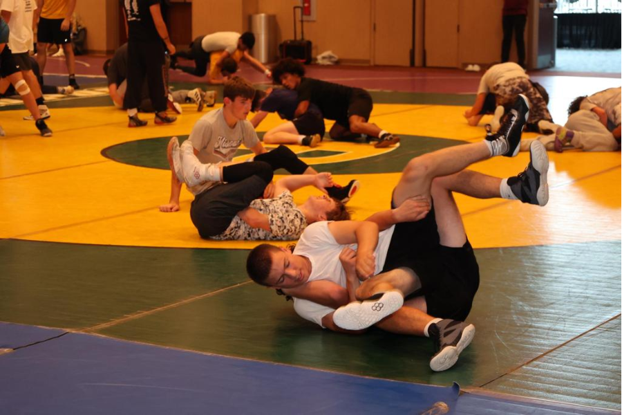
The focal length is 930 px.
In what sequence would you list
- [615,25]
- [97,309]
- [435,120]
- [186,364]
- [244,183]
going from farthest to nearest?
[615,25]
[435,120]
[244,183]
[97,309]
[186,364]

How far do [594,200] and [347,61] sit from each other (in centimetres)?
1408

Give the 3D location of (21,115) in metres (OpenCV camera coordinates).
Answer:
(-3.78, -1.19, 12.15)

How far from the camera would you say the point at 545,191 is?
14.0 feet

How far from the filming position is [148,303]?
4.61 metres

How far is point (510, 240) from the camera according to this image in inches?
225

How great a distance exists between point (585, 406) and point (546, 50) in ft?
53.1

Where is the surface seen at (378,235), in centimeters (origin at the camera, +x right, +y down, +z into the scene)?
(29, 12, 406)

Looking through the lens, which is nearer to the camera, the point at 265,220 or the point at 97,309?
the point at 97,309

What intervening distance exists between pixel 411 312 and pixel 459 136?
20.3ft

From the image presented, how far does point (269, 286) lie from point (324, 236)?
0.36 metres

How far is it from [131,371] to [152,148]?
6024 mm

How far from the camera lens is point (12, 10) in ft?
32.8

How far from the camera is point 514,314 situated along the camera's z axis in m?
4.35

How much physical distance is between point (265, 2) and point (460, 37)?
4.83 meters

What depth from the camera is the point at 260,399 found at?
340 cm

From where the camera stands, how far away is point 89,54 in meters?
23.1

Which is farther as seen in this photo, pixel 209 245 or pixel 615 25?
pixel 615 25

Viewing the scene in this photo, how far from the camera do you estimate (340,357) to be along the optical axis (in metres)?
3.86

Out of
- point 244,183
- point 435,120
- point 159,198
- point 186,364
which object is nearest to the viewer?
point 186,364

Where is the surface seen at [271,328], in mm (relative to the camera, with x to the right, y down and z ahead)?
(-177, 551, 4234)

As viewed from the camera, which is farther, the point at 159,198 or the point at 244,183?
the point at 159,198

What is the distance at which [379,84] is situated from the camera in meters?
15.8
